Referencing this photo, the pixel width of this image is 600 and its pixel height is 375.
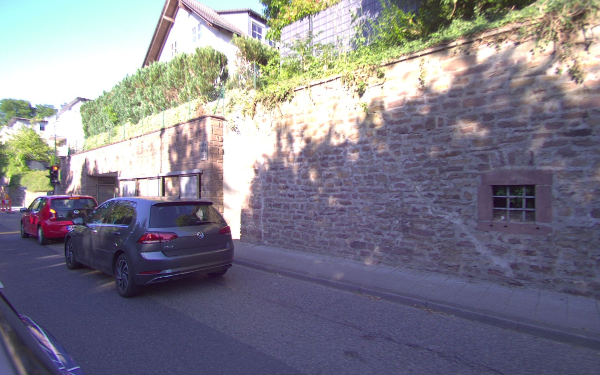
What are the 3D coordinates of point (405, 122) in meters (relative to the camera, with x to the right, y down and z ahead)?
(2.00, -1.12, 5.65)

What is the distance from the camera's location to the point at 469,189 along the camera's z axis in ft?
16.5

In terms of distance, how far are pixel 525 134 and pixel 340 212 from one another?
343 centimetres

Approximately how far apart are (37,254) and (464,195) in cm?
965

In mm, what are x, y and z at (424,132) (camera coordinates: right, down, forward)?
(2261, -928, 5454)

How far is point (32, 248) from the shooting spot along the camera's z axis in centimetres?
850

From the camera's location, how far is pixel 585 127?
412cm

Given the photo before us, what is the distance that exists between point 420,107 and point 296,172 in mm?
3079

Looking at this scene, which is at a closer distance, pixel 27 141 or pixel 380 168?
pixel 380 168

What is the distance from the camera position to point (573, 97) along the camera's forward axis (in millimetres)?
4194

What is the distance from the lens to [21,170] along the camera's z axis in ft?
125

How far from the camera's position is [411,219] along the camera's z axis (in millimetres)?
5651

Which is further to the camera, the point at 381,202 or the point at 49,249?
the point at 49,249

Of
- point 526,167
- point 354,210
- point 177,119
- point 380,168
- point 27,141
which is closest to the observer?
point 526,167

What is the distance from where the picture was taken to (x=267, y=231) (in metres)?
8.20

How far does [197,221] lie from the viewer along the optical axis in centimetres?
469

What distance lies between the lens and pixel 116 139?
57.9 ft

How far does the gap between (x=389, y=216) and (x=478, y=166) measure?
175cm

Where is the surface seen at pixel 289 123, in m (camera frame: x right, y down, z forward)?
(-0.13, -1.48, 7.52)

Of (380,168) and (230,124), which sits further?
(230,124)

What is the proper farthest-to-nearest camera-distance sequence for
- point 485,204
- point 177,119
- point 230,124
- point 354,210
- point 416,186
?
point 177,119, point 230,124, point 354,210, point 416,186, point 485,204

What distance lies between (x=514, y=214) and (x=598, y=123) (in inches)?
60.6

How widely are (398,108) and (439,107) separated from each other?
2.30 ft
